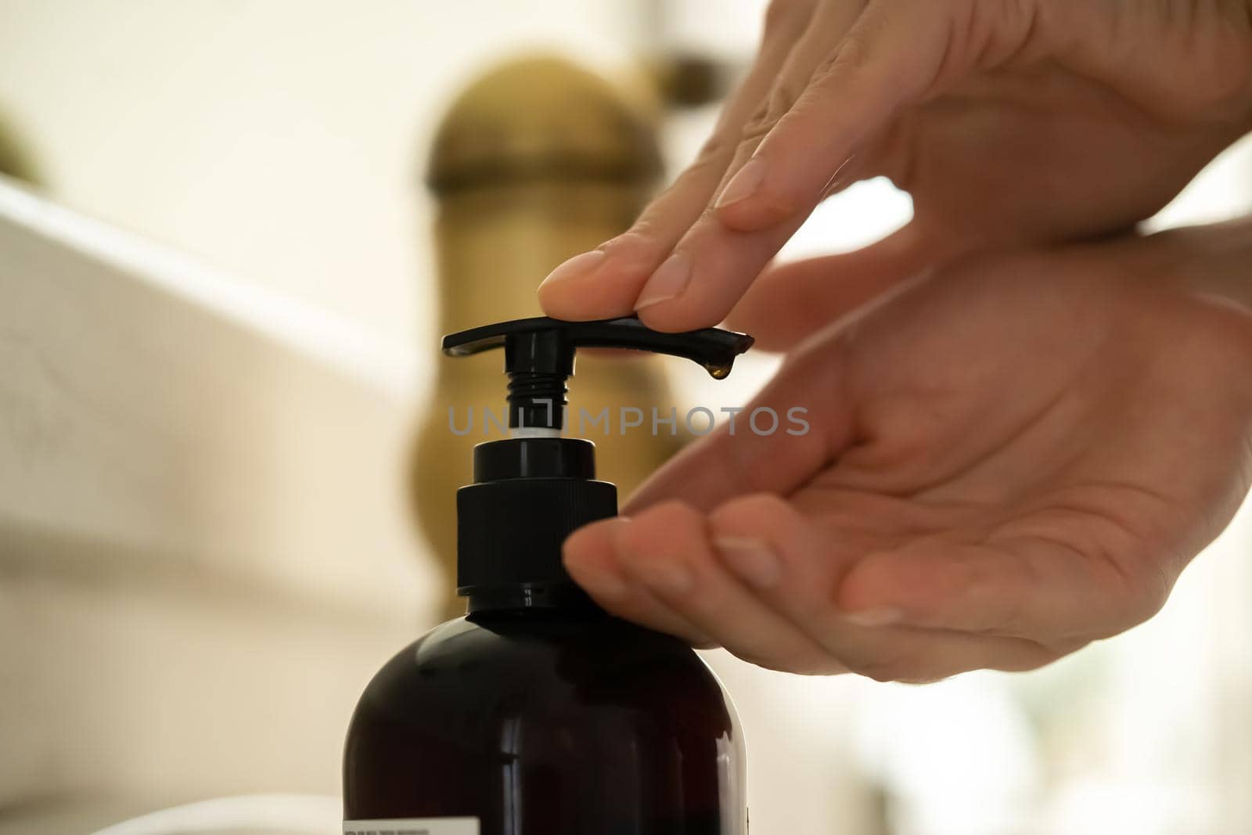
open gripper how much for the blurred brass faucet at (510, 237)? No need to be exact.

7 cm

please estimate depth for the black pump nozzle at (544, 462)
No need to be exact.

32 cm

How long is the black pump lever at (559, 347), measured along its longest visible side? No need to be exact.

6 cm

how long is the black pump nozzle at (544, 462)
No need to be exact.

6 cm

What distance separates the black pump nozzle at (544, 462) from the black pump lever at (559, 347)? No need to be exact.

2 cm

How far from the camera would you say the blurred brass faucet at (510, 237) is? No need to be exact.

45 cm

